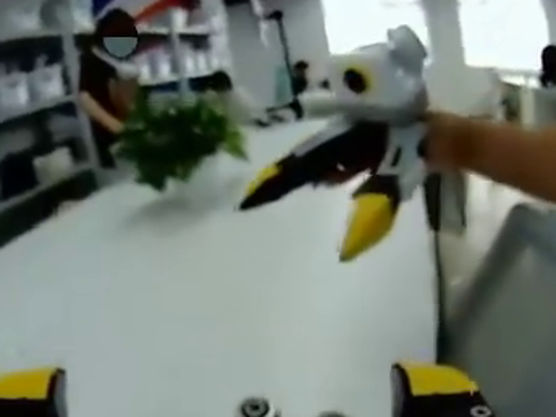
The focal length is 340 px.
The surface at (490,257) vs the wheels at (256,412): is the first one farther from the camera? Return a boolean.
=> True
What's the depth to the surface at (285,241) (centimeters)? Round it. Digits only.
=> 68
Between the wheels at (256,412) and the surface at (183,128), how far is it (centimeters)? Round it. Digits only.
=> 71
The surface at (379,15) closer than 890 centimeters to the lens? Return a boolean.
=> True
